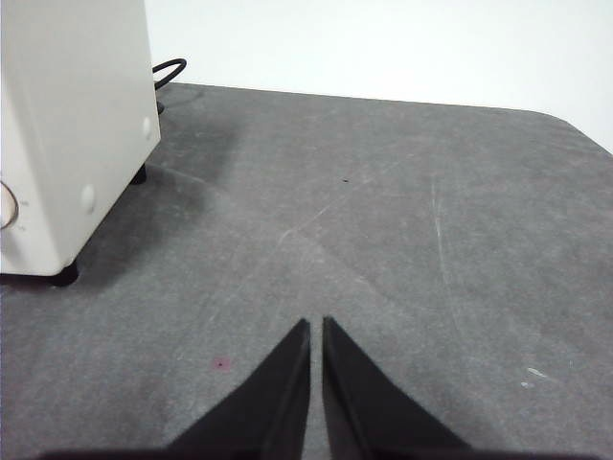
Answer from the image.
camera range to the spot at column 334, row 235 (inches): 14.5
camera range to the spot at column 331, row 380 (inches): 3.8
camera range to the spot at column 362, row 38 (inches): 25.4
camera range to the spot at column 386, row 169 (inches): 19.1
